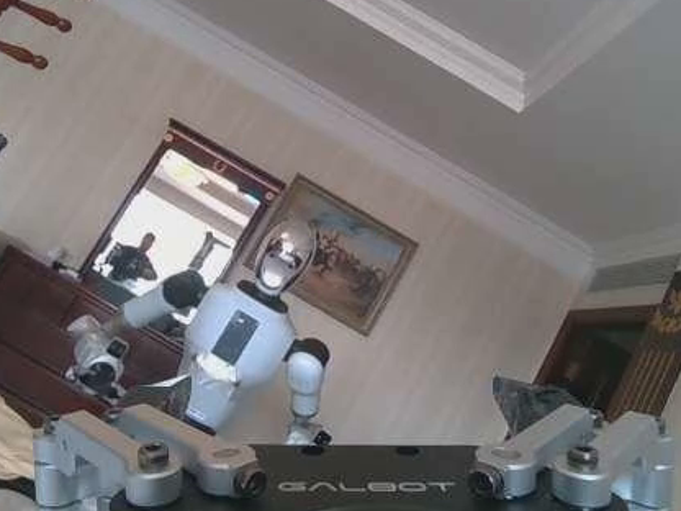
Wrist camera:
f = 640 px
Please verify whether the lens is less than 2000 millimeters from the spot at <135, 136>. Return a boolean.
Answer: false
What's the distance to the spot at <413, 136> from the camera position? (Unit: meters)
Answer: roughly 3.714 meters
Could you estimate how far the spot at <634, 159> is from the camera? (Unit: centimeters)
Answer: roughly 275.3 centimeters
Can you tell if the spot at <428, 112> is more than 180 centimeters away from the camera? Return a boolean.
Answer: true
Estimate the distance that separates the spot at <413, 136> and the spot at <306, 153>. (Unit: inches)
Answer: roughly 24.5 inches
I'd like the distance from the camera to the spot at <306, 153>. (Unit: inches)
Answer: roughly 146.6 inches
